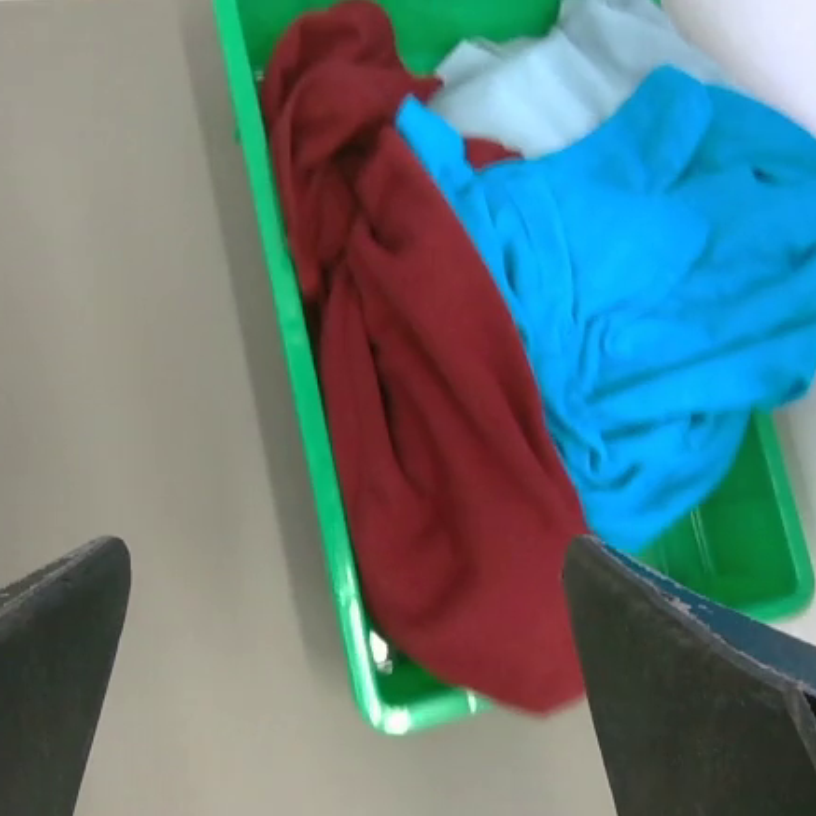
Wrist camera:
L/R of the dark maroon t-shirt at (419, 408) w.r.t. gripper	Right.
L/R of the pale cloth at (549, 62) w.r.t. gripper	Right.
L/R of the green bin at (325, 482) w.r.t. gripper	Left.
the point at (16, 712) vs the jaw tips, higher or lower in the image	Lower.
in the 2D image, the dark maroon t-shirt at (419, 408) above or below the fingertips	Above.
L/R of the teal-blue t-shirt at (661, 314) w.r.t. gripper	Right.
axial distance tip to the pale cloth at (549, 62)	33.5 cm.
